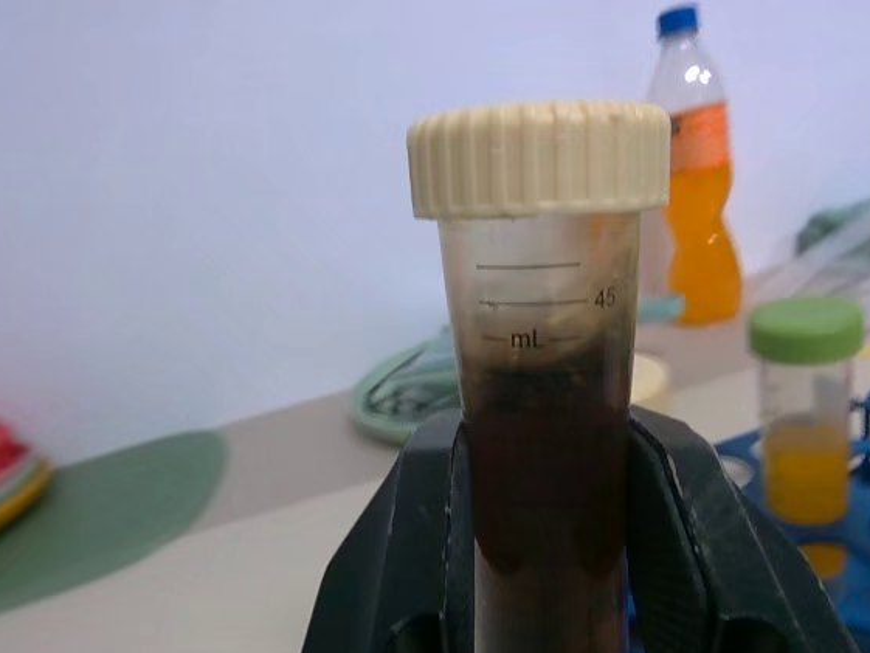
1. If you start at the cream cap at (574, 155) and move toward the test tube in the picture, do you go down or up?
down
2. In image coordinates, is the cream cap at (574, 155) located right or left of the test tube?
left
3. Would getting the test tube to the cream cap at (574, 155) involve moving it closer to the camera or farther from the camera?
closer
4. Based on the image, is the cream cap at (574, 155) more than 0.9 inches across? Yes or no?
No.
